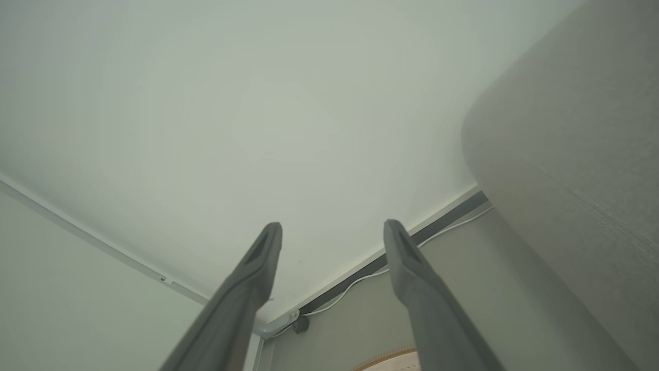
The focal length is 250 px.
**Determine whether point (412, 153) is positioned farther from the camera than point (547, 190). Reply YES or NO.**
YES.

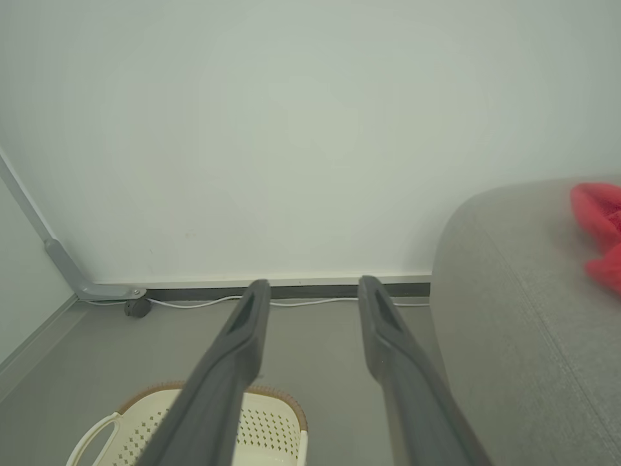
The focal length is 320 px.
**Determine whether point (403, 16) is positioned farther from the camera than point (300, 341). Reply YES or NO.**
NO.

